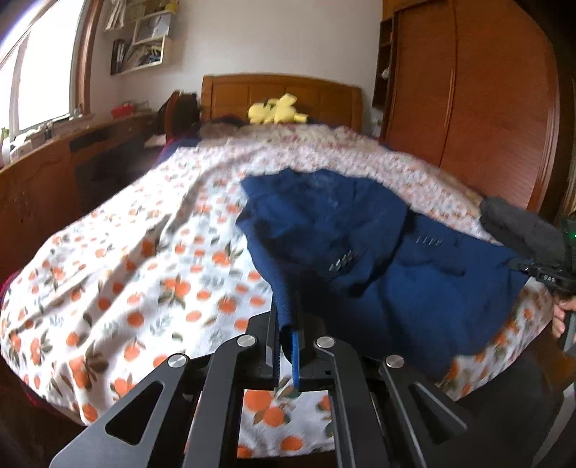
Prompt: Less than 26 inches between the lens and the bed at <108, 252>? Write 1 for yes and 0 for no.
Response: 1

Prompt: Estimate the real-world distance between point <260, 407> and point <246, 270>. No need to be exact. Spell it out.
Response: eight inches

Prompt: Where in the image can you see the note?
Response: not visible

